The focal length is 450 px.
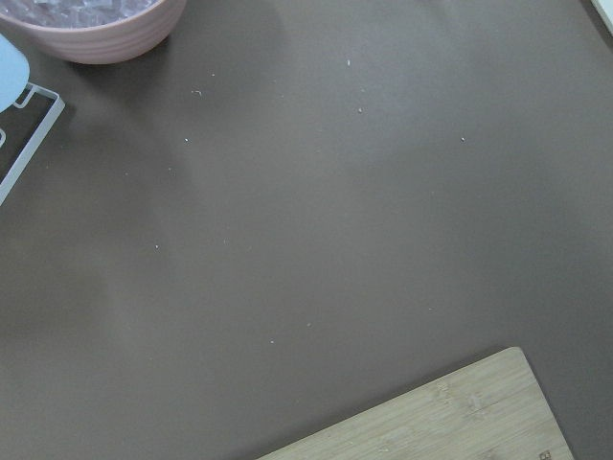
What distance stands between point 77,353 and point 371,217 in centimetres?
28.5

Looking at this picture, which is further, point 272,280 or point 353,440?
point 272,280

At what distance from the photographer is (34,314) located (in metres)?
0.371

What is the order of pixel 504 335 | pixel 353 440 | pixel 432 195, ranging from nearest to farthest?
pixel 353 440, pixel 504 335, pixel 432 195

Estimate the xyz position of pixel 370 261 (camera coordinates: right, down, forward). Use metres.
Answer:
(0.060, 0.027, 0.421)

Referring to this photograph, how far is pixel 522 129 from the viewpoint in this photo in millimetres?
486

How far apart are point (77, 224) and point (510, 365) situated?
1.325ft

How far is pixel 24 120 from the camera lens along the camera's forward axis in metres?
0.413

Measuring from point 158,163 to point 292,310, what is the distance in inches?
7.40

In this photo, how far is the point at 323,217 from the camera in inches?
16.85

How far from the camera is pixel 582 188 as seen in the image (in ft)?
1.551

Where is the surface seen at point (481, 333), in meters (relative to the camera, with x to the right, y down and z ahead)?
(0.161, 0.094, 0.412)

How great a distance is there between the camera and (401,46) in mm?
500

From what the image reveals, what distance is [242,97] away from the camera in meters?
0.456

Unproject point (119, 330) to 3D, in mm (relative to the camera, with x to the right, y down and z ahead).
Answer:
(-158, 82, 375)

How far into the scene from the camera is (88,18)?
401mm

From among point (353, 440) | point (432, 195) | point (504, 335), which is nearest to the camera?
point (353, 440)

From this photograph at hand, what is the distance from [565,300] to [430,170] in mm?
182

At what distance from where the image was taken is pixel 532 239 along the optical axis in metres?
0.448

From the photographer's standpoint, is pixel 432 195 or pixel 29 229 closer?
pixel 29 229

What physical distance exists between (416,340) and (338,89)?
0.267 m

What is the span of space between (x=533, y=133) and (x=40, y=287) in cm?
51.1

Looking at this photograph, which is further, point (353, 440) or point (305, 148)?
point (305, 148)
